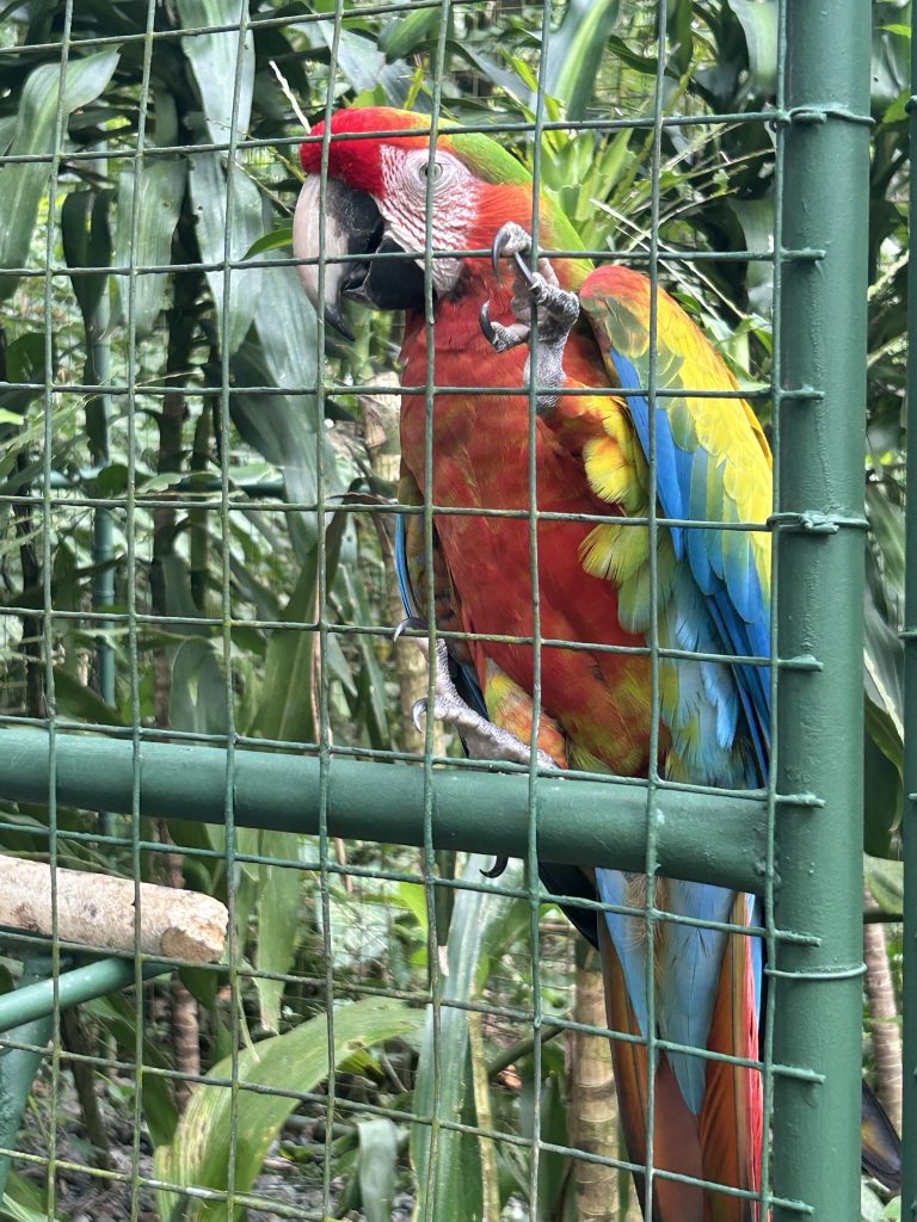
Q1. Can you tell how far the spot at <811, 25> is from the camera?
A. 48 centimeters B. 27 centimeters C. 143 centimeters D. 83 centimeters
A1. D. 83 centimeters

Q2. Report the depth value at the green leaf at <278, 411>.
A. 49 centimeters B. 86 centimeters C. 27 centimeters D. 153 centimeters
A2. D. 153 centimeters

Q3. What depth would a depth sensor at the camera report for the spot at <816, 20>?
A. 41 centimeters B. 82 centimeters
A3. B. 82 centimeters

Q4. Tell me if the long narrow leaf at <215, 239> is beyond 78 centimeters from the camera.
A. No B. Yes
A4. B. Yes

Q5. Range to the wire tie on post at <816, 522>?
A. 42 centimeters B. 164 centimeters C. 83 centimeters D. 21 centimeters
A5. C. 83 centimeters

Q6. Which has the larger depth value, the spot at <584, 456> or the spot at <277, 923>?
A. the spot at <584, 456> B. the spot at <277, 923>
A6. B. the spot at <277, 923>

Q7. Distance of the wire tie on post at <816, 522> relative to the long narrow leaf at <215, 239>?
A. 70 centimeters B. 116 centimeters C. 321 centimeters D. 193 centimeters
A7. A. 70 centimeters

